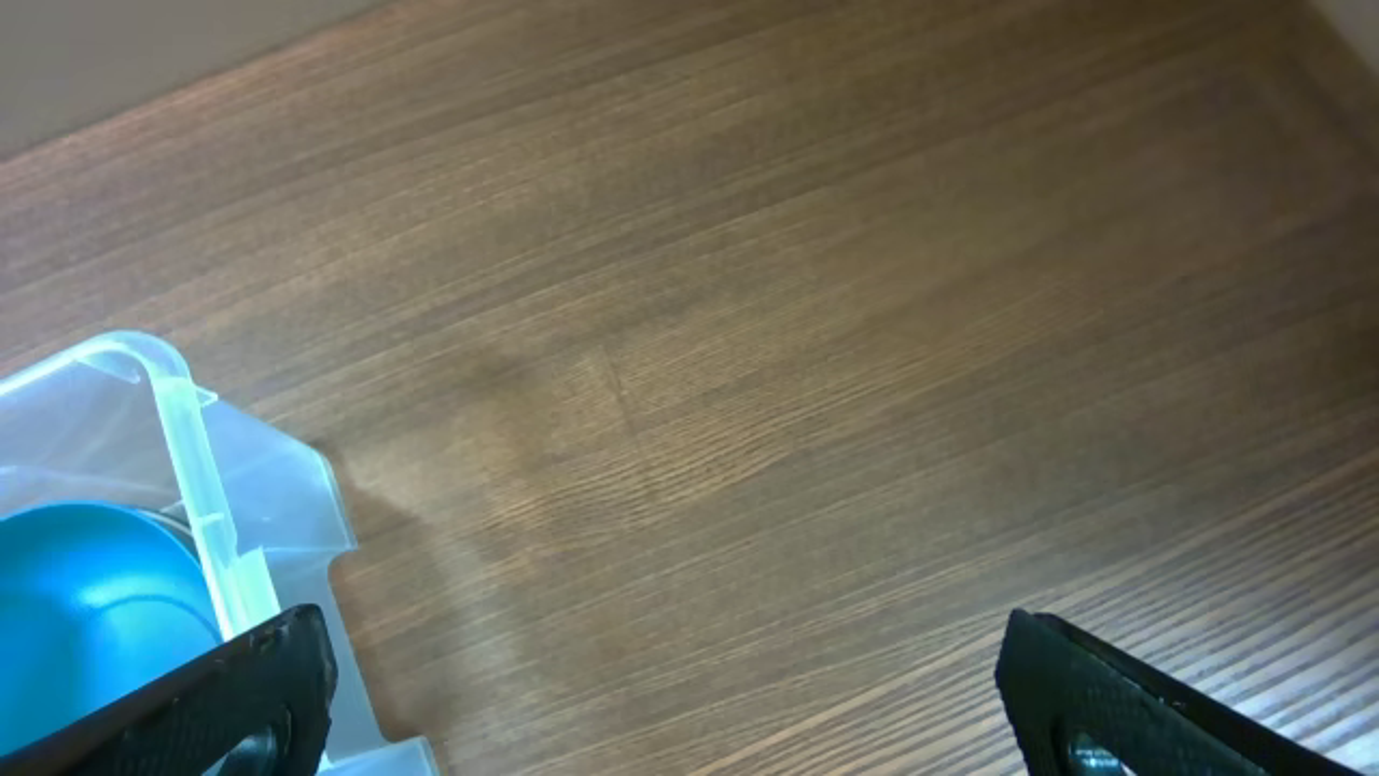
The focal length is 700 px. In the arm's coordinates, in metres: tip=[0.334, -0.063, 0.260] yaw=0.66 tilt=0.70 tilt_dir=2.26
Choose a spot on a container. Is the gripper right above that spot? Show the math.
Container: pixel (121, 434)
Going straight down, the gripper lands at: (699, 597)
Error right in the picture ≈ -0.259 m
Error up in the picture ≈ 0.068 m
Picture right, in the arm's axes = (cos(yaw), sin(yaw)) = (cos(0.66), sin(0.66)) = (0.790, 0.613)
Picture up, in the arm's axes = (-sin(yaw), cos(yaw)) = (-0.613, 0.790)
Move = error right * picture right + error up * picture up = -0.259 * (0.790, 0.613) + 0.068 * (-0.613, 0.790) = (-0.246, -0.105) m
Goal = tip + move = (0.334, -0.063) + (-0.246, -0.105) = (0.088, -0.168) m
Distance to move = sqrt((-0.246)^2 + (-0.105)^2) = 0.267 m
Lined up (within 0.02 m)? 0.267 >= 0.02, so no
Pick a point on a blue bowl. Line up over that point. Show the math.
Blue bowl: pixel (108, 613)
Going straight down, the gripper lands at: (699, 597)
Error right in the picture ≈ -0.304 m
Error up in the picture ≈ -0.011 m
Picture right, in the arm's axes = (cos(yaw), sin(yaw)) = (cos(0.66), sin(0.66)) = (0.790, 0.613)
Picture up, in the arm's axes = (-sin(yaw), cos(yaw)) = (-0.613, 0.790)
Move = error right * picture right + error up * picture up = -0.304 * (0.790, 0.613) + (-0.011) * (-0.613, 0.790) = (-0.233, -0.195) m
Goal = tip + move = (0.334, -0.063) + (-0.233, -0.195) = (0.101, -0.258) m
Distance to move = sqrt((-0.233)^2 + (-0.195)^2) = 0.304 m
Lined up before the move (within 0.02 m)? 0.304 >= 0.02, so no
